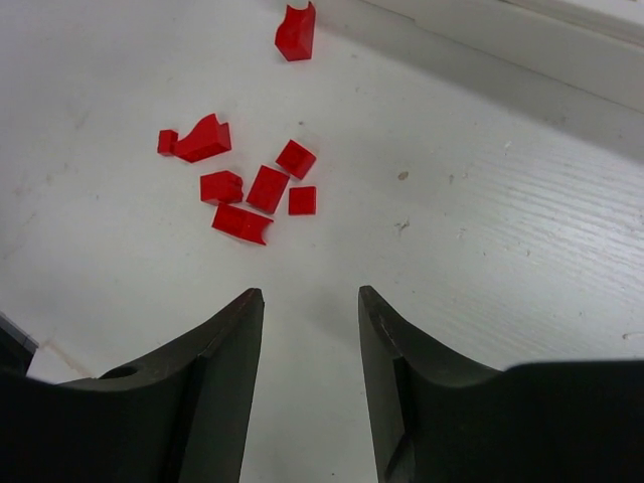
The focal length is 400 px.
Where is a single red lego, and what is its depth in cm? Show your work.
Location: (296, 32)
Opposite edges: (277, 29), (313, 33)
Span in the image = sqrt((313 - 277)**2 + (33 - 29)**2) = 36 px
Actual span ~ 2.1 cm
Depth = focal length * actual span / span in the image = 400 * 2.1 / 36 = 23.3 cm
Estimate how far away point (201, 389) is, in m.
0.071
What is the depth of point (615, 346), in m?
0.172
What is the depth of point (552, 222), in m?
0.185
